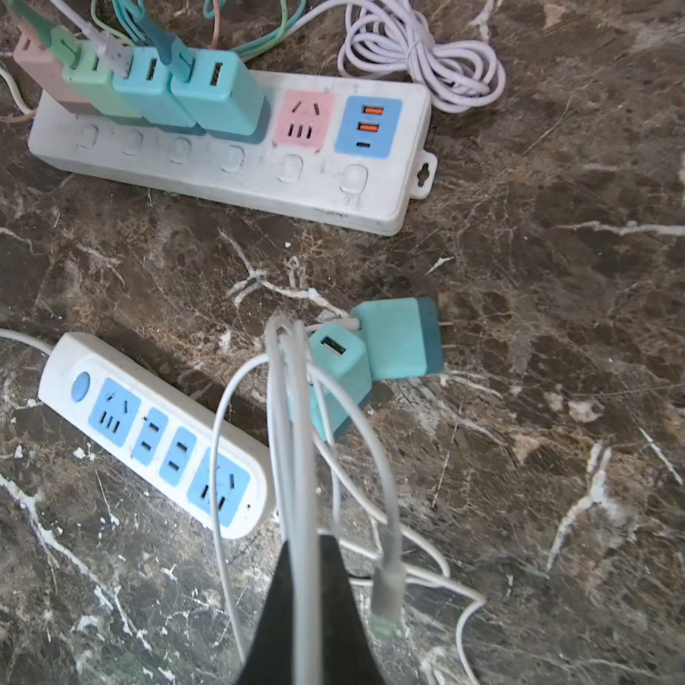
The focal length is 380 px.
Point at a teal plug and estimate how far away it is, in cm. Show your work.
Pixel: (221, 93)
Opposite edges: (194, 119), (249, 71)
Size in pixels = √((249 - 194)² + (119 - 71)²) = 73 px
Real size ≈ 4.2 cm
Distance = focal length × real size / size in pixels = 380 × 4.2 / 73 = 21.9 cm
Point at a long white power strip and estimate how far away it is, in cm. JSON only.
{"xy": [339, 165], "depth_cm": 23.0}
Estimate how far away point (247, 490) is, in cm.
22.9
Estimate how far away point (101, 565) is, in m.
0.285
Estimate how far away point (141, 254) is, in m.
0.301
